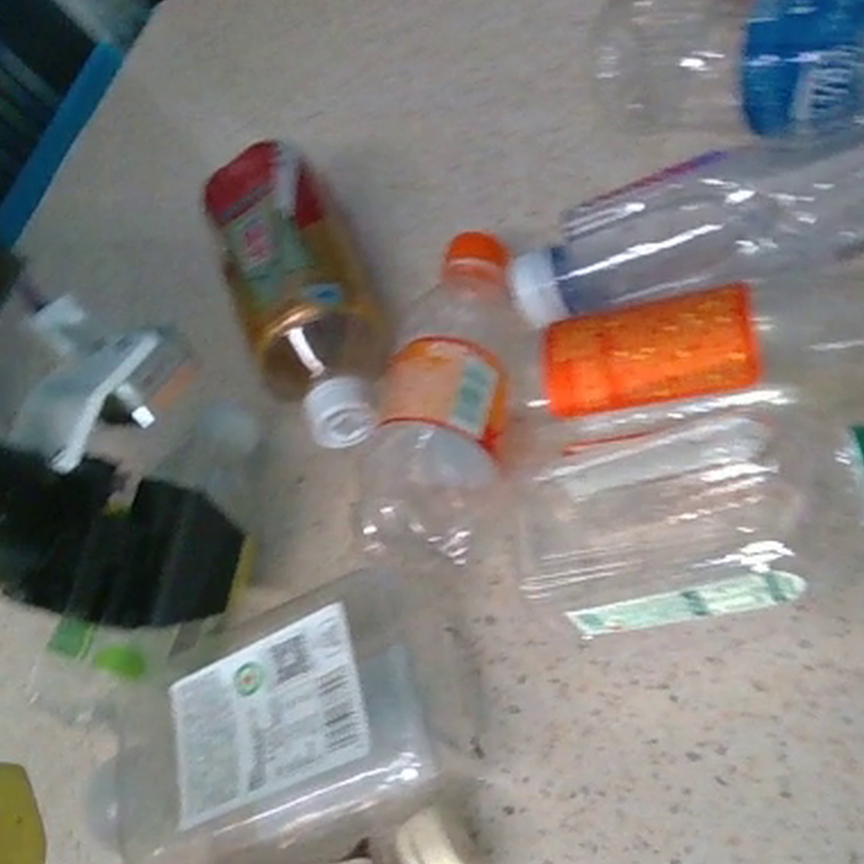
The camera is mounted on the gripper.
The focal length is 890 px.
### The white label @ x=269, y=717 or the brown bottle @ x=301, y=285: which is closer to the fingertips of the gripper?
The white label

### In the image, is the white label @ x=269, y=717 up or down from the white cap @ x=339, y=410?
Down

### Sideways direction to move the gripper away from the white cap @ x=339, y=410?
Right

